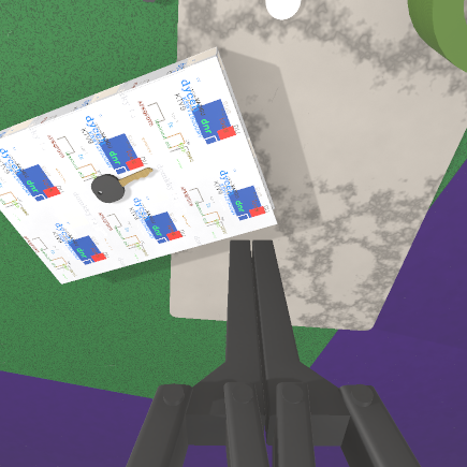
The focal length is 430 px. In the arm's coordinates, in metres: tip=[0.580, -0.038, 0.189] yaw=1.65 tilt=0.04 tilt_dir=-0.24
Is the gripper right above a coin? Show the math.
Coin: at (282, 0)
Going straight down, the gripper lands at: (237, 52)
Offset right in the image: about 0.032 m
Offset up in the image: about 0.036 m
Image right, in the arm's axes = (cos(yaw), sin(yaw)) = (cos(1.65), sin(1.65)) = (-0.079, 0.997)
Image up, in the arm's axes = (-sin(yaw), cos(yaw)) = (-0.997, -0.079)
Move = offset right * image right + offset up * image up = 0.032 * (-0.079, 0.997) + 0.036 * (-0.997, -0.079) = (-0.038, 0.029) m
Target = tip + move = (0.580, -0.038) + (-0.038, 0.029) = (0.542, -0.009) m
Length of the move = sqrt((-0.038)^2 + 0.029^2) = 0.048 m
Lined up (within 0.02 m)? 0.048 >= 0.02, so no
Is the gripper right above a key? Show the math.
Key: at (115, 185)
Going straight down, the gripper lands at: (237, 52)
Offset right in the image: about -0.102 m
Offset up in the image: about -0.103 m
Image right, in the arm's axes = (cos(yaw), sin(yaw)) = (cos(1.65), sin(1.65)) = (-0.079, 0.997)
Image up, in the arm's axes = (-sin(yaw), cos(yaw)) = (-0.997, -0.079)
Move = offset right * image right + offset up * image up = -0.102 * (-0.079, 0.997) + (-0.103) * (-0.997, -0.079) = (0.111, -0.094) m
Target = tip + move = (0.580, -0.038) + (0.111, -0.094) = (0.691, -0.132) m
Length of the move = sqrt(0.111^2 + (-0.094)^2) = 0.145 m
Lined up (within 0.02 m)? 0.145 >= 0.02, so no
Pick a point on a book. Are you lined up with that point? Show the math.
Book: at (122, 142)
Going straight down, the gripper lands at: (237, 52)
Offset right in the image: about -0.091 m
Offset up in the image: about -0.064 m
Image right, in the arm's axes = (cos(yaw), sin(yaw)) = (cos(1.65), sin(1.65)) = (-0.079, 0.997)
Image up, in the arm's axes = (-sin(yaw), cos(yaw)) = (-0.997, -0.079)
Move = offset right * image right + offset up * image up = -0.091 * (-0.079, 0.997) + (-0.064) * (-0.997, -0.079) = (0.071, -0.086) m
Target = tip + move = (0.580, -0.038) + (0.071, -0.086) = (0.651, -0.124) m
Length of the move = sqrt(0.071^2 + (-0.086)^2) = 0.112 m
Lined up (within 0.02 m)? 0.112 >= 0.02, so no
